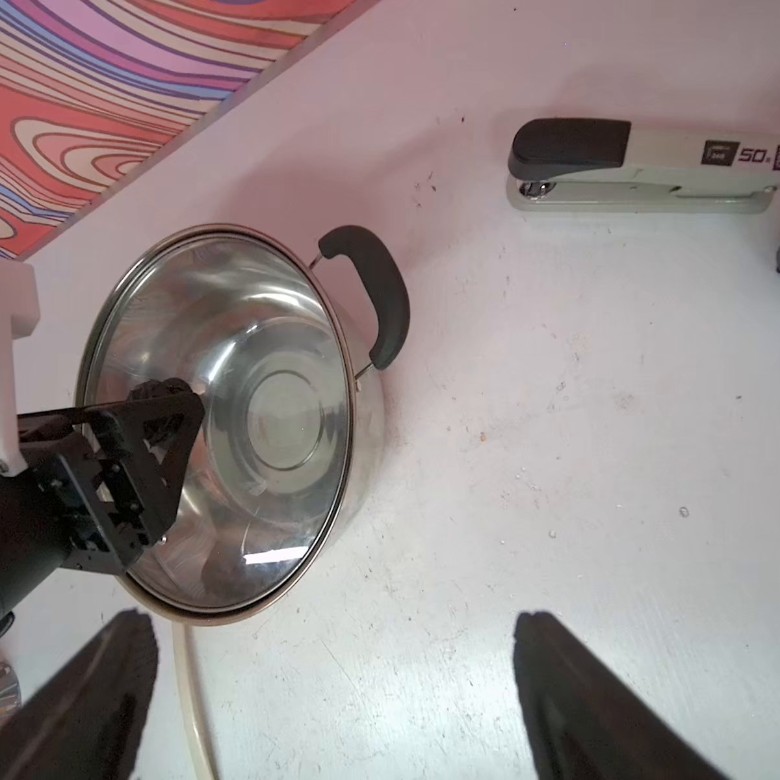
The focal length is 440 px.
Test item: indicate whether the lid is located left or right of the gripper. left
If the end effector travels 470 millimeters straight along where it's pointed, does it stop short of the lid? no
